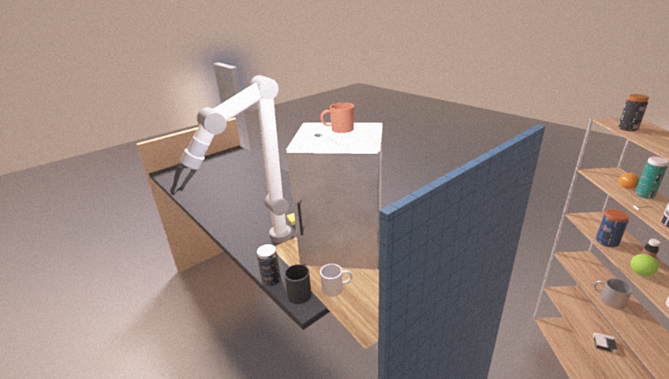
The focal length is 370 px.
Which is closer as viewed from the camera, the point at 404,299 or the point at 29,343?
the point at 404,299

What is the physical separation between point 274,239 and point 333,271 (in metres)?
0.351

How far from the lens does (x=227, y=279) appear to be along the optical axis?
2.535 m

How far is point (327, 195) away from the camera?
1.268 m

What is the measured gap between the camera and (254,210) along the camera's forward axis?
181.5 cm

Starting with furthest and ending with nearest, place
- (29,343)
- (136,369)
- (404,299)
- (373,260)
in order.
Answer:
(29,343) > (136,369) > (373,260) > (404,299)

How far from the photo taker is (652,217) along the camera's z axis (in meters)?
1.323

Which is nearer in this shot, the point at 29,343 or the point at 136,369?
the point at 136,369

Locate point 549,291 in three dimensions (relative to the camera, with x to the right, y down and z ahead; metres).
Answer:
(1.132, 0.538, 1.975)

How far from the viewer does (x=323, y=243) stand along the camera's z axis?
1370 millimetres

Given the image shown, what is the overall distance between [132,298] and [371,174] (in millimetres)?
2014

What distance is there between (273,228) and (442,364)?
0.824 metres

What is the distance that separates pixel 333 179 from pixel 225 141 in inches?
58.88

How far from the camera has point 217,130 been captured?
1198 millimetres

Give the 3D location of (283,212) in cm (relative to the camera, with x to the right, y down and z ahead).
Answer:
(-20.6, 9.1, 152.0)

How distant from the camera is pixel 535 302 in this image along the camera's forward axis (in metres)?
2.222

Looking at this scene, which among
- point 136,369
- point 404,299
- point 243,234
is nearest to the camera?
point 404,299

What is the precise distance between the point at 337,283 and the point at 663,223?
3.700 feet

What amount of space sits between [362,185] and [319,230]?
0.245m

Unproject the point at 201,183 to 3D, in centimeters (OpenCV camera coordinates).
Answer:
(-74.4, -3.3, 209.7)

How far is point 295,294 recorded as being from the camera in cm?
124.3

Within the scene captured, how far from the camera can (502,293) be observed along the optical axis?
50.03 inches

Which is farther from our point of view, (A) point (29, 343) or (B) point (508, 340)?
(A) point (29, 343)
